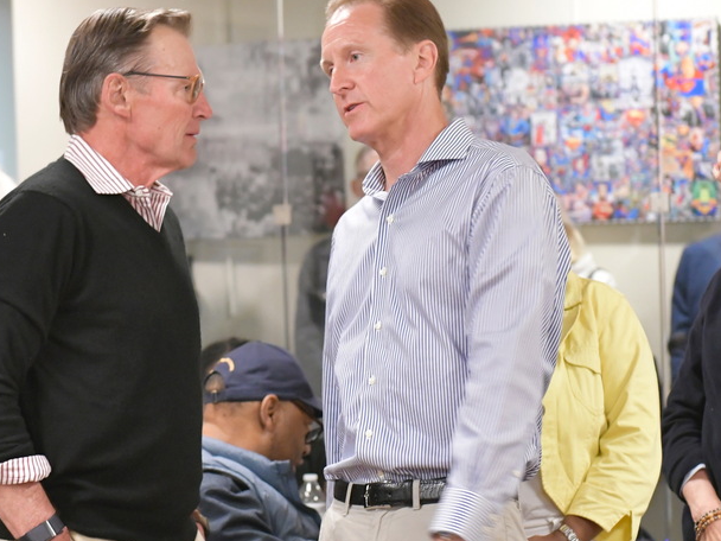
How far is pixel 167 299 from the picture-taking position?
2.78m

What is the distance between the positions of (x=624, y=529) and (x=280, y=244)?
2.48 metres

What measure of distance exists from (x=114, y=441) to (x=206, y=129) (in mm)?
3141

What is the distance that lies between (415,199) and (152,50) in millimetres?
433

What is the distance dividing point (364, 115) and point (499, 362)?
398mm

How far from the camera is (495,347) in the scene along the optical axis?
252 cm

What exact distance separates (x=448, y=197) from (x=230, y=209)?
3157 mm

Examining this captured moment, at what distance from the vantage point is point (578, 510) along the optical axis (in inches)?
132

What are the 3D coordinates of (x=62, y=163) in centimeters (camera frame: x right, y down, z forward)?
(-41, -15, 278)

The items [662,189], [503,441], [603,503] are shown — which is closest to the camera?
[503,441]

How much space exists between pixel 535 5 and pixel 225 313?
1.24m

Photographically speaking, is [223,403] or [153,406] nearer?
[153,406]

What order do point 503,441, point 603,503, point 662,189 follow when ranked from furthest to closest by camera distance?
point 662,189 > point 603,503 > point 503,441

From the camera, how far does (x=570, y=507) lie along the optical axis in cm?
334

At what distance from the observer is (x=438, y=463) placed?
259 centimetres

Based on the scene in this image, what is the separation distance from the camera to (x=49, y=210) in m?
2.66

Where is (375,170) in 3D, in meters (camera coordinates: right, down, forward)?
(0.02, -0.14, 2.79)

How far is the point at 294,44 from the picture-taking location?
18.8 feet

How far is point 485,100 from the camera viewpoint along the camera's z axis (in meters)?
5.52

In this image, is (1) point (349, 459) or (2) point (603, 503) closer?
(1) point (349, 459)

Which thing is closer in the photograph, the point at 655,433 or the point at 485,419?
the point at 485,419

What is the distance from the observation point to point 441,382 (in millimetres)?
2597

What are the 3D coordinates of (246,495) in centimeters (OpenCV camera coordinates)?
(-19, 38, 336)
